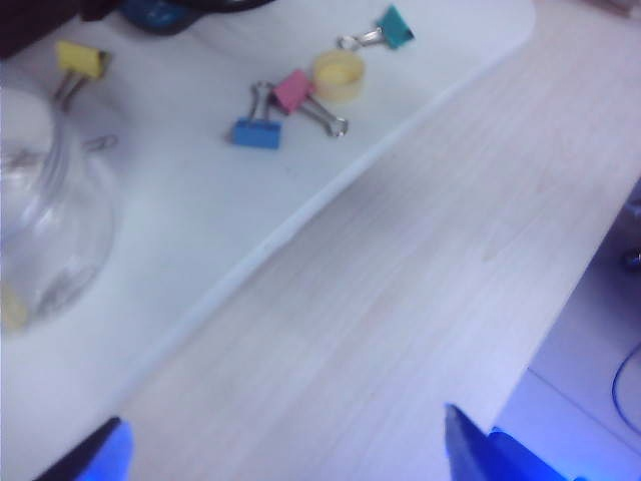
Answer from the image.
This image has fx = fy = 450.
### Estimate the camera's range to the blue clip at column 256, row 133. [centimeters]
25.6 cm

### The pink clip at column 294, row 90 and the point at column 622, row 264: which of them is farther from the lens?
the point at column 622, row 264

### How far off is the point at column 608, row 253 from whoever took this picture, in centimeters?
119.8 cm

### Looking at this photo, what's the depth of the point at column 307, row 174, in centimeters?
25.6 cm

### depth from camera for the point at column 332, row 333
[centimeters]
27.6 cm

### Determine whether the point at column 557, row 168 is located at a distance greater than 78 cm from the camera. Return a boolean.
false

